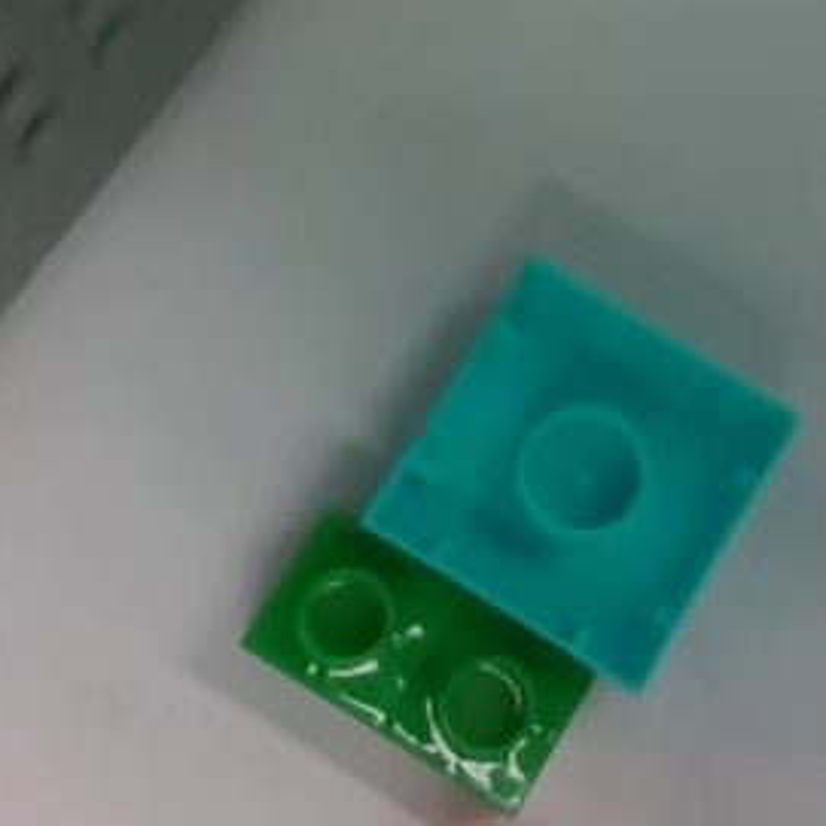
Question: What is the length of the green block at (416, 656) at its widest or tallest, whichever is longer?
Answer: ~30 millimeters

